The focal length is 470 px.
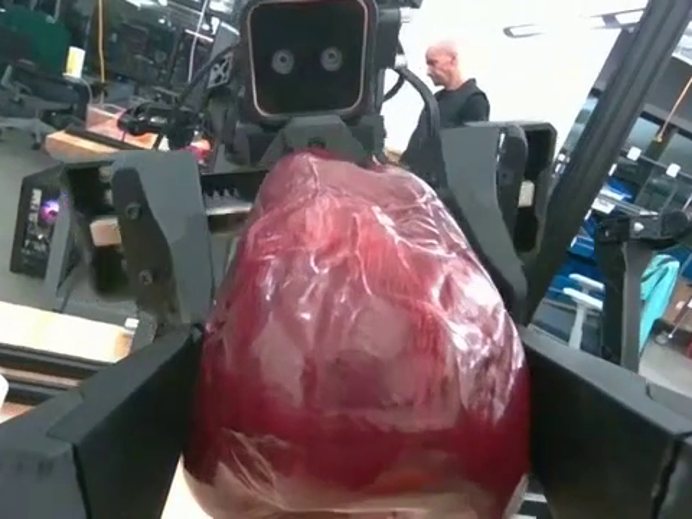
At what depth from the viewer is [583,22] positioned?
11.968 feet

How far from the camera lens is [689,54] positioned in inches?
184.76

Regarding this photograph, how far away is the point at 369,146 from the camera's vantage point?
0.188 meters

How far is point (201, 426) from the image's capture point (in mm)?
81

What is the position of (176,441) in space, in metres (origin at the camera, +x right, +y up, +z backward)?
(-0.032, -0.034, -0.085)

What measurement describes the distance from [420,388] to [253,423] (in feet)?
0.090

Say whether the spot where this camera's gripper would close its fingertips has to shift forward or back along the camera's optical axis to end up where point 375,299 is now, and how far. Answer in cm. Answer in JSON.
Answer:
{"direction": "back", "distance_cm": 3.2}

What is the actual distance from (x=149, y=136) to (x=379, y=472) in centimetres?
181.6

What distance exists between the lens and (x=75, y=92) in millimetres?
3522

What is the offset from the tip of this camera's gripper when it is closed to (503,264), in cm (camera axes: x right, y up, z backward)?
(3.9, 1.9, -1.2)

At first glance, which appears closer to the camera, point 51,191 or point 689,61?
point 51,191

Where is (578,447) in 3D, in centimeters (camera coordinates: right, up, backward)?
(3.9, -3.1, -8.0)

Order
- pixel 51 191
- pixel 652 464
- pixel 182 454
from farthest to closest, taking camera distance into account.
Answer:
1. pixel 51 191
2. pixel 182 454
3. pixel 652 464

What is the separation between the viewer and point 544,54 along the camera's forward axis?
165.51 inches

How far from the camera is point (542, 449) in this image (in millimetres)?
90

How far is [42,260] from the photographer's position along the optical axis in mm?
2149

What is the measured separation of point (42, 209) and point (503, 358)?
251.7cm

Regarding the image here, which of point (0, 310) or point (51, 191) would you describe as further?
point (51, 191)

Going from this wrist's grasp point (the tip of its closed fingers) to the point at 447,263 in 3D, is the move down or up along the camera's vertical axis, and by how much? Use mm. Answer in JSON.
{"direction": "up", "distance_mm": 20}

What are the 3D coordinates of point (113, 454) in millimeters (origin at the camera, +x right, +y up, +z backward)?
(-33, -28, -63)

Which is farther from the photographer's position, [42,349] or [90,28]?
[90,28]

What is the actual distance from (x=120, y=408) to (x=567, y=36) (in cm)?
488.3

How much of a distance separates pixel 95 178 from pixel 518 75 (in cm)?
470.7

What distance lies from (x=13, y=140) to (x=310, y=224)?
501.4 cm

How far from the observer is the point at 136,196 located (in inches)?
5.68

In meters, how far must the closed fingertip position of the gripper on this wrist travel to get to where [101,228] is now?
0.109

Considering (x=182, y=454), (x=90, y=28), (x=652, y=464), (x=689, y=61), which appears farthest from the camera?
(x=689, y=61)
